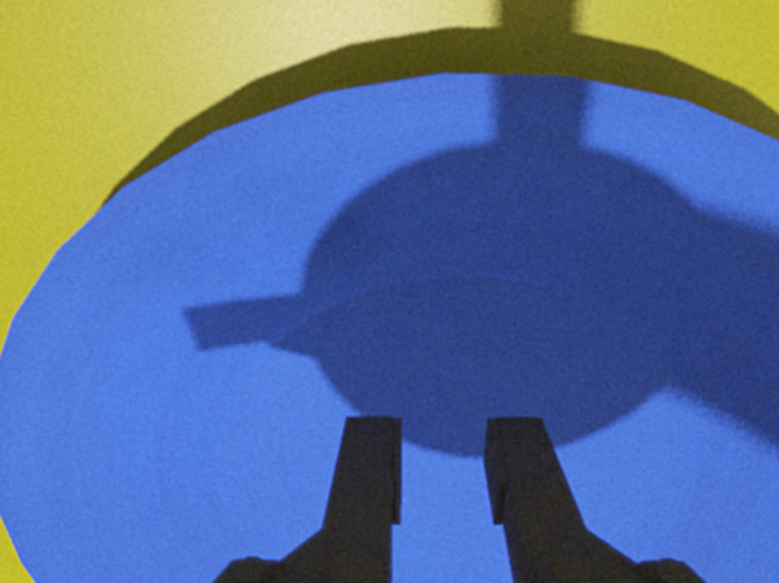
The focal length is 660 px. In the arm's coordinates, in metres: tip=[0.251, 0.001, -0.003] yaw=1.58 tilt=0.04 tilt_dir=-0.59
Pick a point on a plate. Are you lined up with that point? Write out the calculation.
Plate: pixel (445, 309)
Going straight down, the gripper lands at: (438, 358)
Gap right in the picture ≈ 0.001 m
Gap up in the picture ≈ 0.013 m
Picture right, in the arm's axes = (cos(yaw), sin(yaw)) = (cos(1.58), sin(1.58)) = (-0.009, 1.000)
Picture up, in the arm's axes = (-sin(yaw), cos(yaw)) = (-1.000, -0.009)
Move = gap right · picture right + gap up · picture up = 0.001 · (-0.009, 1.000) + 0.013 · (-1.000, -0.009) = (-0.013, 0.001) m
Target = tip + move = (0.251, 0.001) + (-0.013, 0.001) = (0.238, 0.002) m
Distance to move = √((-0.013)² + 0.001²) = 0.013 m
Lined up (within 0.02 m)? 0.013 < 0.02, so yes
